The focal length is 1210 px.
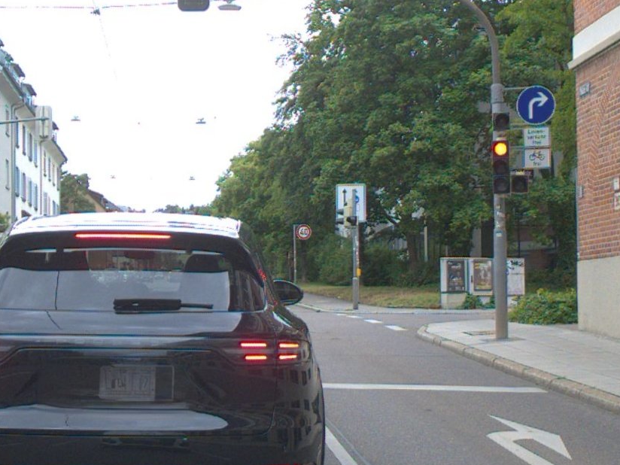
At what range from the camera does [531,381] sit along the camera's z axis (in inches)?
588

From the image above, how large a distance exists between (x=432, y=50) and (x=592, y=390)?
33.8 metres

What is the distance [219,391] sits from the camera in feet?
17.3

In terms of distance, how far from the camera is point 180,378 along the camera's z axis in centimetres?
524

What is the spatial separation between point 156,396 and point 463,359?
12915 mm

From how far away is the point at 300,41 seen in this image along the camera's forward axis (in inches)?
2165

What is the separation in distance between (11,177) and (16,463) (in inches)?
2831

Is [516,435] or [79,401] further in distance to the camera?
[516,435]

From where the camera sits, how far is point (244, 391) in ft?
17.5

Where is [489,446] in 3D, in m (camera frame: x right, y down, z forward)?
(1.40, 1.61, 9.68)

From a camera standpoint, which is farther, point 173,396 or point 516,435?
point 516,435

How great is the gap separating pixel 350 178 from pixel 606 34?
24.8 m

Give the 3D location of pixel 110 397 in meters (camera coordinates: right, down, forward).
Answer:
(-0.86, 0.68, 5.20)

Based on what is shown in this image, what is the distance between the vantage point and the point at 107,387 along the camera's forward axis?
525 centimetres

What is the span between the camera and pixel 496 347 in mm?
18152

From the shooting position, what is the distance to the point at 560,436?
34.0ft

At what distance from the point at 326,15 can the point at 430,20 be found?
17.2 ft

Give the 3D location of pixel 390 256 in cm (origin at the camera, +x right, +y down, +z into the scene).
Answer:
(403, 117, 6220)

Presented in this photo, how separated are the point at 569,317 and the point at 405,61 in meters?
21.2

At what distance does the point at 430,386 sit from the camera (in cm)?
1411
